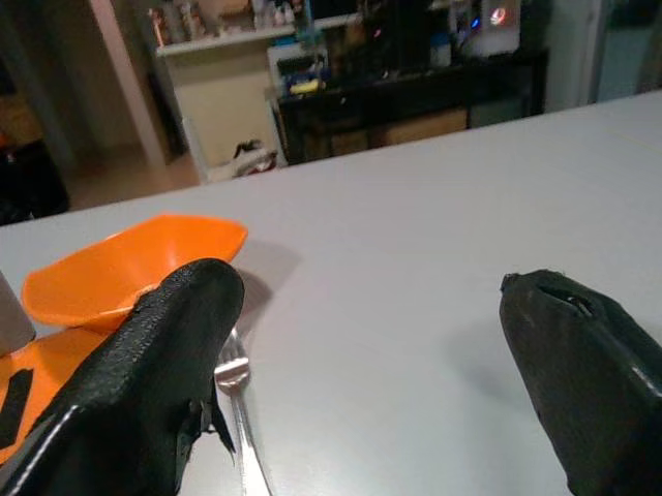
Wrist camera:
What's the camera's distance to the fork at x=235, y=398? Roughly is fine.
about 0.29 metres

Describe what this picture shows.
Two black gripper fingers reach over a pale tabletop with an orange dish and a metal fork on the left, and a cluttered room lies in the background.

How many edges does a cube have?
12 edges

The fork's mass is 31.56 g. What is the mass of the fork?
31.56 g

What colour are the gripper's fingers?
Black

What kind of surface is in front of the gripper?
A smooth, pale tabletop

